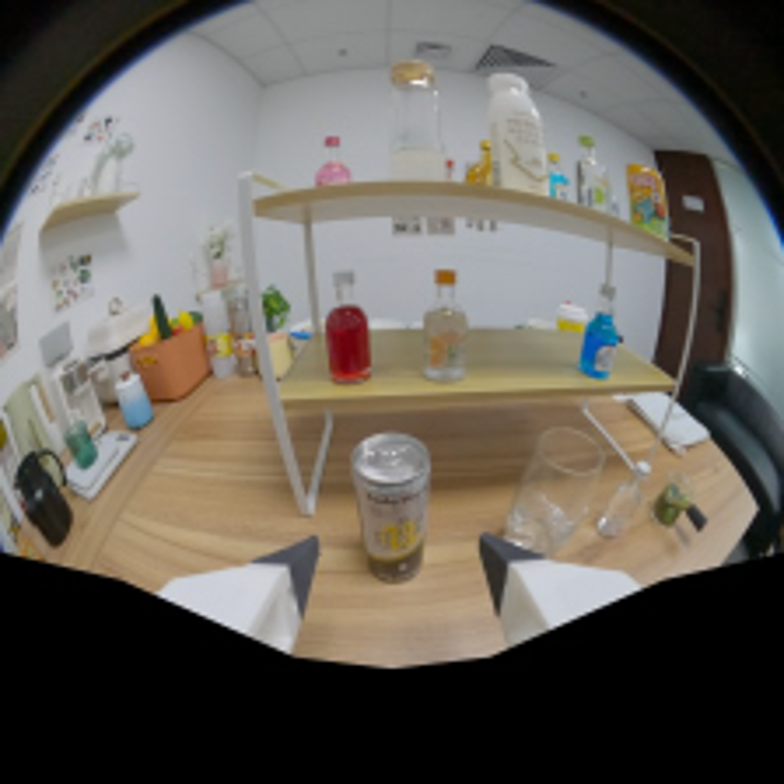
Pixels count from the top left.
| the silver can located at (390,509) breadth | 4.7 centimeters |
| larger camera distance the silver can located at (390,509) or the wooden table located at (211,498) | The wooden table |
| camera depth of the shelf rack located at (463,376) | 27.9 centimeters |
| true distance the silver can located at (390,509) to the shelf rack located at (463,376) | 14.2 centimeters |
